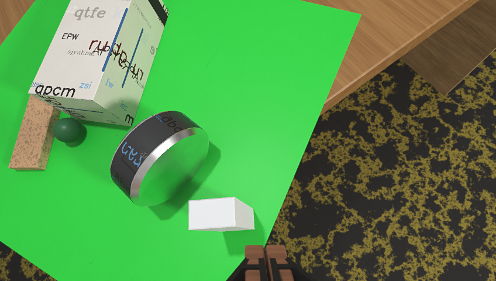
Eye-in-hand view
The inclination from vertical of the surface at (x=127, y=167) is 65 deg.
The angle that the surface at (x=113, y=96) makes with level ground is 90 deg.
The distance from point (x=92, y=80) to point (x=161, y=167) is 116mm.
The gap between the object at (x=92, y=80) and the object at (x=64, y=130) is 4mm.
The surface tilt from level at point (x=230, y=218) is 2 deg.
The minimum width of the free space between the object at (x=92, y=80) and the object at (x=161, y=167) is 64mm.
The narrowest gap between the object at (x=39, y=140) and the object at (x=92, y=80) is 25mm.
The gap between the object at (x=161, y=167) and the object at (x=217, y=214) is 43mm.
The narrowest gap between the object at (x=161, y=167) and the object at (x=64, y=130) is 99mm.
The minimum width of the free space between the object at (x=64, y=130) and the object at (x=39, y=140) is 16mm.
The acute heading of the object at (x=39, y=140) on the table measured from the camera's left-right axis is 89 deg.
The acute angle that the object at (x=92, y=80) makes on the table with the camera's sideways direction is 79 deg.
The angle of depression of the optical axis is 69 deg.
